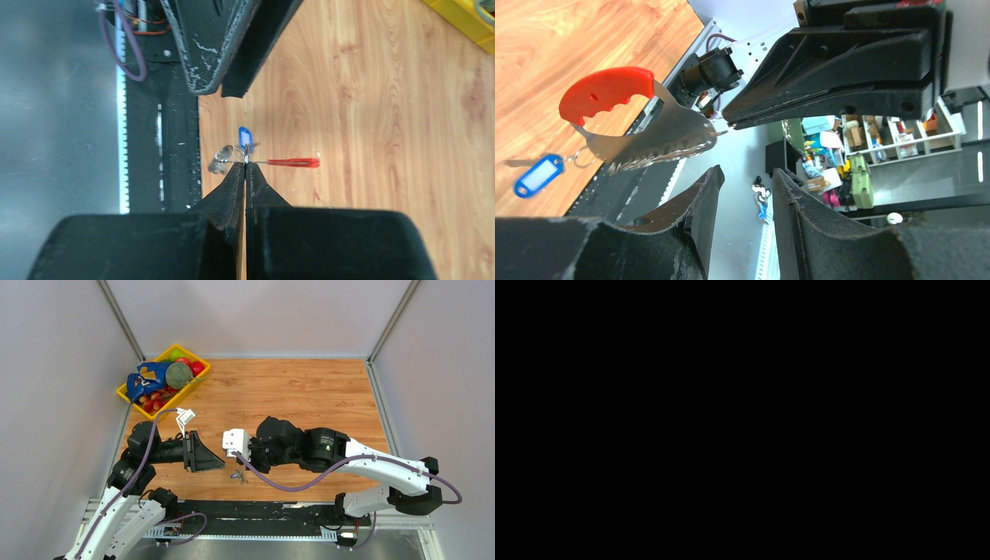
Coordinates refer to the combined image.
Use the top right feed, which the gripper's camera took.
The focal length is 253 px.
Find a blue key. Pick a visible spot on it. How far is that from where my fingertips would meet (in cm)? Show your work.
Where the fingertips would meet: pixel (744, 171), depth ~ 14.9 cm
Blue key: pixel (536, 175), depth ~ 30.3 cm
Ahead = object depth - fingertip depth = 30.3 - 14.9 = 15.4 cm
Right of the fingertips ~ -25.5 cm
Down from the fingertips ~ 2.3 cm
Distance = sqrt(ahead**2 + right**2 + down**2) = sqrt(15.4**2 + (-25.5)**2 + 2.3**2) = 29.9 cm
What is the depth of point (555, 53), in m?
0.367
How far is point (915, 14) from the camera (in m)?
0.121
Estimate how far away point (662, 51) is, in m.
0.561
